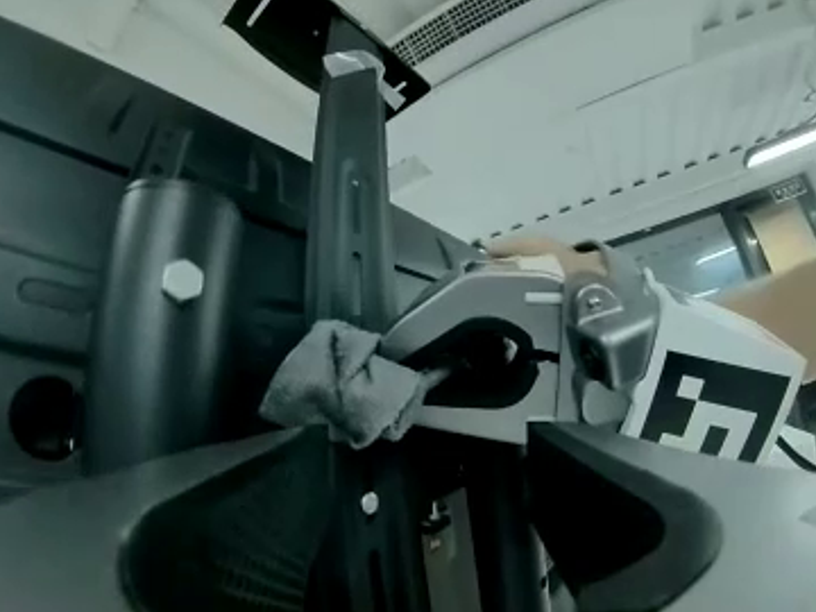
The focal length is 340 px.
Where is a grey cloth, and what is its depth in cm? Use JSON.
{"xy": [332, 379], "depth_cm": 12.7}
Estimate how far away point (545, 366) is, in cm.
13.7
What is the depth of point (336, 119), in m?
0.25
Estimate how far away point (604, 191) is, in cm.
297.9
